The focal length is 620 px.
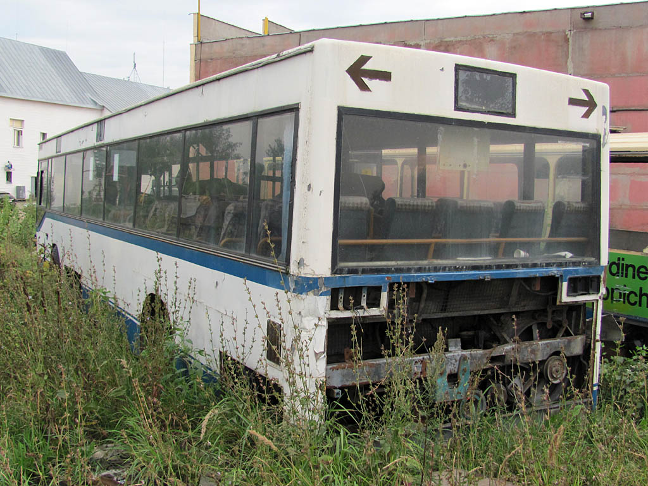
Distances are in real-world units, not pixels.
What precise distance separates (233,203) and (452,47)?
10633 mm

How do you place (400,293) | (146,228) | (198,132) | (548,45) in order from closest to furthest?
(400,293) < (198,132) < (146,228) < (548,45)

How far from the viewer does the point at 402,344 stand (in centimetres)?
433

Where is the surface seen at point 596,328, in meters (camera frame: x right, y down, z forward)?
(2.23, 0.70, 5.04)

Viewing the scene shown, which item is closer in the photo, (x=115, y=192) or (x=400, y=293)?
(x=400, y=293)

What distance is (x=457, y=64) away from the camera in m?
4.20

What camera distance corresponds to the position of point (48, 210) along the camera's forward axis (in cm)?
1156

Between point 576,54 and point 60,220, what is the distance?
34.2ft

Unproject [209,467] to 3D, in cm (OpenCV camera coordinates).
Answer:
(-66, 130, 355)

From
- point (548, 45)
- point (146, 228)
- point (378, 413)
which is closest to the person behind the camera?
point (378, 413)

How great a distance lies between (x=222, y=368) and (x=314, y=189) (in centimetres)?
170

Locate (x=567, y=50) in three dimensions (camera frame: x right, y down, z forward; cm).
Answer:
(497, -394, 1258)

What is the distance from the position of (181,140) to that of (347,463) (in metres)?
3.32

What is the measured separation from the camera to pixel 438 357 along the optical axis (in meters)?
3.43

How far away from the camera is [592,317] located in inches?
200

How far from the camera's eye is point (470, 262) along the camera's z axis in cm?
437

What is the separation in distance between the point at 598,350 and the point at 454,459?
2.39 metres

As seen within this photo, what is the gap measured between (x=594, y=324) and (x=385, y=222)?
222 centimetres

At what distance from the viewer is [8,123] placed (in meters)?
41.1

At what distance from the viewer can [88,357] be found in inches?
189

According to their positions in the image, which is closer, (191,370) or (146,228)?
(191,370)

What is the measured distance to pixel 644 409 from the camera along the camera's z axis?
17.4ft

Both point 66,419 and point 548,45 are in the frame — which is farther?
point 548,45
